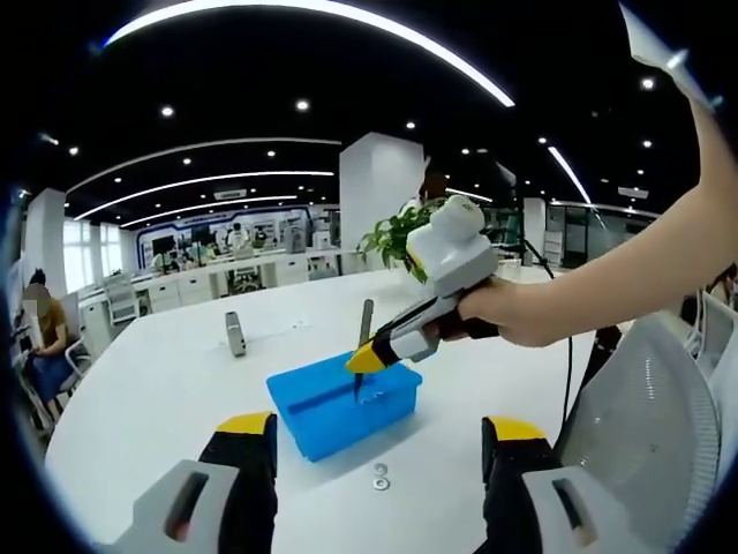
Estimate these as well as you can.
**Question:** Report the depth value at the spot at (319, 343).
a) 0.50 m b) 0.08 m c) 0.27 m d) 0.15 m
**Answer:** a) 0.50 m

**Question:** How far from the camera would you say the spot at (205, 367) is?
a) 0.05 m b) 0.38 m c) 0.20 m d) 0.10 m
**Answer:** b) 0.38 m

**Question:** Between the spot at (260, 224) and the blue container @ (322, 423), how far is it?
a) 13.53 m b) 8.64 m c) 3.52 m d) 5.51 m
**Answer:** d) 5.51 m

